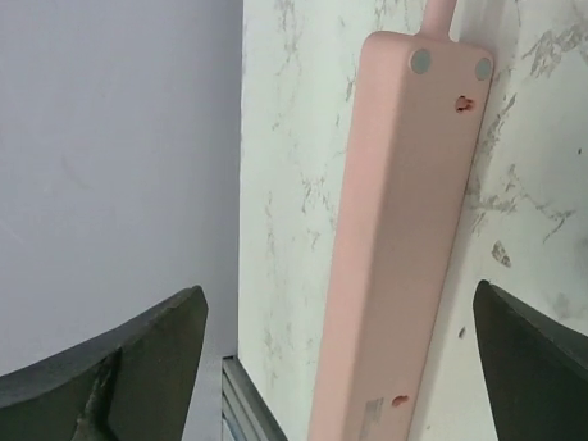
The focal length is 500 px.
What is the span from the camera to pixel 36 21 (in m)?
0.459

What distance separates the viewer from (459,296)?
8.03 inches

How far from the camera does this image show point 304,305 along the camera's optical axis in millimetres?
362

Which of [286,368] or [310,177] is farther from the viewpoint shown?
[286,368]

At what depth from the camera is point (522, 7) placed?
16.7cm

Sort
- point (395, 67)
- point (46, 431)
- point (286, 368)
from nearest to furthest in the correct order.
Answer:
point (46, 431)
point (395, 67)
point (286, 368)

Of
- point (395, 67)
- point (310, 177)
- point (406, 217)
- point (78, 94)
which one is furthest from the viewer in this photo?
point (78, 94)

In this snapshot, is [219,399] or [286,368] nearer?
[286,368]

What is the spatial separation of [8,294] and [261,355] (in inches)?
9.88

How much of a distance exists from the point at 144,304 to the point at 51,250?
10.5 cm

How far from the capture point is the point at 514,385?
0.109m

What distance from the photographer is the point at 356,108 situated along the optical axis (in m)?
0.189

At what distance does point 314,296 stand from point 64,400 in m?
0.273

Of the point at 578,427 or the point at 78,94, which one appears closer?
the point at 578,427

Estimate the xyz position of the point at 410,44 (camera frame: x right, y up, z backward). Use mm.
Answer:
(39, 58, -165)

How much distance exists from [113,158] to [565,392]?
1.593 ft

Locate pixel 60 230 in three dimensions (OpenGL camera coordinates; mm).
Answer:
(-223, -10, -505)

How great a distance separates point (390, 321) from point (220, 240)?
377mm

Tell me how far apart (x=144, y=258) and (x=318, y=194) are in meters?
0.275

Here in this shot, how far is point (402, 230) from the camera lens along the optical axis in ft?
0.626

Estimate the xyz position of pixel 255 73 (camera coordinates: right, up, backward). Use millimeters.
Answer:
(-32, 126, -441)

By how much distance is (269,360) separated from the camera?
0.441 m

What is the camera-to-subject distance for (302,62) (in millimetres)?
344
